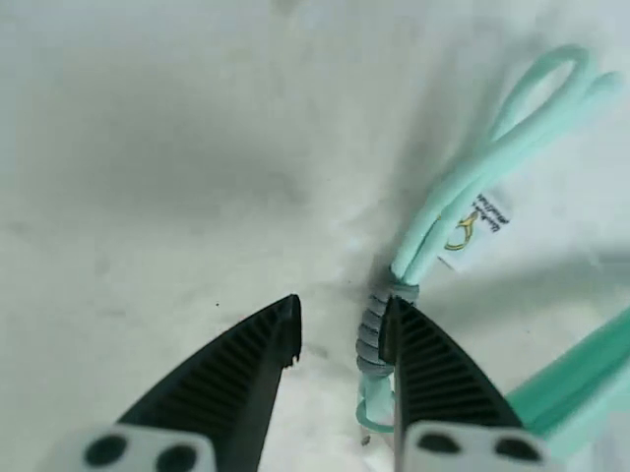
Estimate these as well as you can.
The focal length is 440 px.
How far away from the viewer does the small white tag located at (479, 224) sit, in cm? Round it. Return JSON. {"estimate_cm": 17}
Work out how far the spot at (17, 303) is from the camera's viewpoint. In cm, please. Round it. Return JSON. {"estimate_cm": 16}
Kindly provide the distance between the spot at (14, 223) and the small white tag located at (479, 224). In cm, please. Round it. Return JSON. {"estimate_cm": 17}
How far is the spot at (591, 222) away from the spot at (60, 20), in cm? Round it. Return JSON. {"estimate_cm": 20}
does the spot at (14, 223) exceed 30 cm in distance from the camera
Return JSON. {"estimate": false}
